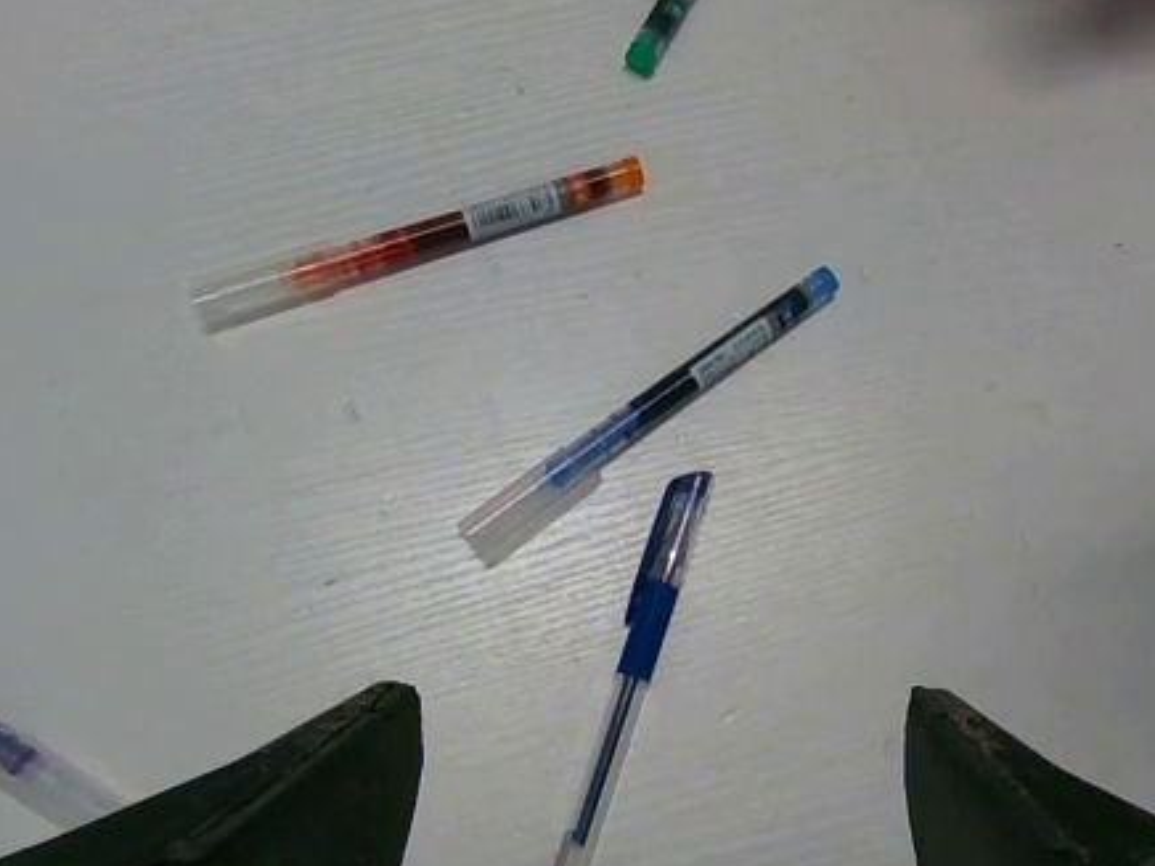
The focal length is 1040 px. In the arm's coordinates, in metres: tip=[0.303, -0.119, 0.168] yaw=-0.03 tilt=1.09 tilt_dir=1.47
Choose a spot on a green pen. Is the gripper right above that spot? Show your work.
Green pen: at (642, 59)
Going straight down, the gripper lands at: (610, 754)
Gap right in the picture ≈ 0.005 m
Gap up in the picture ≈ 0.223 m
Picture right, in the arm's axes = (cos(yaw), sin(yaw)) = (cos(-0.03), sin(-0.03)) = (1.000, -0.030)
Picture up, in the arm's axes = (-sin(yaw), cos(yaw)) = (0.030, 1.000)
Move = gap right × picture right + gap up × picture up = 0.005 × (1.000, -0.030) + 0.223 × (0.030, 1.000) = (0.012, 0.223) m
Goal = tip + move = (0.303, -0.119) + (0.012, 0.223) = (0.315, 0.104) m
Distance to move = √(0.012² + 0.223²) = 0.223 m
Lined up (within 0.02 m)? 0.223 ≥ 0.02, so no
